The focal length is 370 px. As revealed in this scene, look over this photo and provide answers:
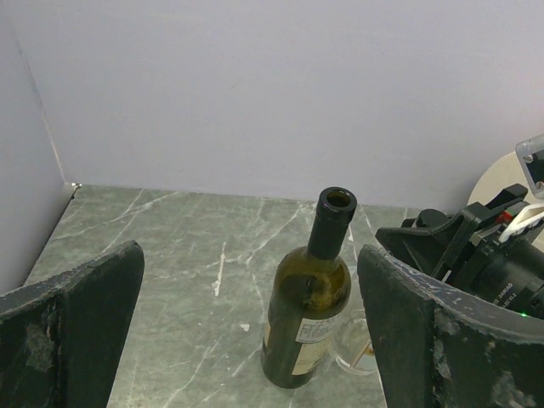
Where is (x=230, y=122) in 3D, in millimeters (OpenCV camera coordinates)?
(-69, -136, 614)

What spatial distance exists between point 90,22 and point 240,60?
21.9 cm

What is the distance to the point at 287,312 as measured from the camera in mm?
345

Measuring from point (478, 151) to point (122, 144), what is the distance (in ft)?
2.056

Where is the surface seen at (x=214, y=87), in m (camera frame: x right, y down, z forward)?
(-0.091, -0.183, 0.577)

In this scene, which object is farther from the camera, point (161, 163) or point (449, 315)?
point (161, 163)

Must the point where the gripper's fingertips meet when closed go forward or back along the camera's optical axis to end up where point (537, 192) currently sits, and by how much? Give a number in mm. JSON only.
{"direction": "forward", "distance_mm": 94}

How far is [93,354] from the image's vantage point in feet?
0.334

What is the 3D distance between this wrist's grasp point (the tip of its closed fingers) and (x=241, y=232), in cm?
49.2

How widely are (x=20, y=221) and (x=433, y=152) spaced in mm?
691

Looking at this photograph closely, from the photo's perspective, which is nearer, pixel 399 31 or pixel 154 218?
pixel 399 31

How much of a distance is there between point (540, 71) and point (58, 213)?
83.6 cm

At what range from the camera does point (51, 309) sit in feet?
0.265

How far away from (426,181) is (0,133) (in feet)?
2.284

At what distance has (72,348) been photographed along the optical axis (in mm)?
90

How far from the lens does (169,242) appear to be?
1.985ft

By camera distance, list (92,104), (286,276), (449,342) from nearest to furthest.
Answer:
(449,342) → (286,276) → (92,104)

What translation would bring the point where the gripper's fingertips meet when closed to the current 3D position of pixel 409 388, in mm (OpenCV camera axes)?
(47, 32, -49)

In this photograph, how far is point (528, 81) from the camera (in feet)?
1.852

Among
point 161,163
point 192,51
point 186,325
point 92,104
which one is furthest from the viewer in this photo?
point 161,163

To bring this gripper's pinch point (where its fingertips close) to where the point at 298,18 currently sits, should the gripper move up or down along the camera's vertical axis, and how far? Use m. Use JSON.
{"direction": "up", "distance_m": 0.276}

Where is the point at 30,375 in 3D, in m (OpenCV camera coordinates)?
(-0.050, 0.035, 0.073)

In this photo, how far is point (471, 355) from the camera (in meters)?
0.072

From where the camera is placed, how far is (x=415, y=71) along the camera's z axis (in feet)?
1.830

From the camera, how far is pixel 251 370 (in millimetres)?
467

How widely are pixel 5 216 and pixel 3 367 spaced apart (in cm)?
56.6
